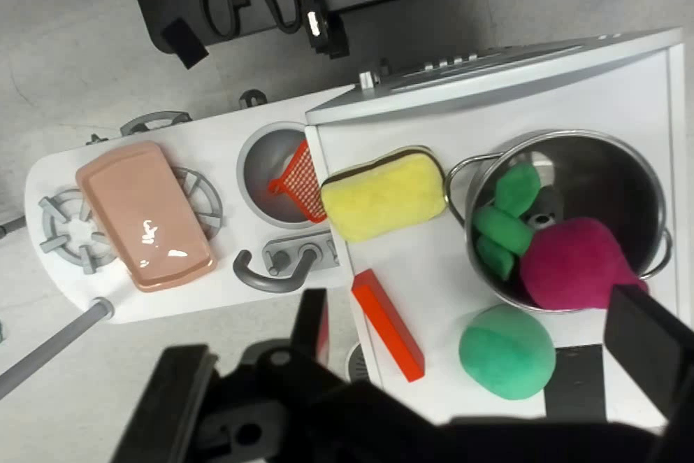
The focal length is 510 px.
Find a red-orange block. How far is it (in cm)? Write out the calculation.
Position in the image: (388, 324)
Opposite edges: (358, 275), (421, 378)
Size in the image = √((421 - 358)² + (378 - 275)²) = 121 px
Actual size ≈ 9.4 cm
Distance from the camera = focal length · actual size / size in the image = 510 · 9.4 / 121 = 39.6 cm
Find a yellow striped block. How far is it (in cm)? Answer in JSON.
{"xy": [388, 196], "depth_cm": 33.2}
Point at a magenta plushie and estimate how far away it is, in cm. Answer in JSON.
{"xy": [570, 261], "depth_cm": 30.7}
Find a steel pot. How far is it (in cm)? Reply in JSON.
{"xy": [609, 175], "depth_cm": 32.9}
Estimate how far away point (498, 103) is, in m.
0.350
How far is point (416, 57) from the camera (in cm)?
107.5
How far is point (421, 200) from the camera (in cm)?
33.3
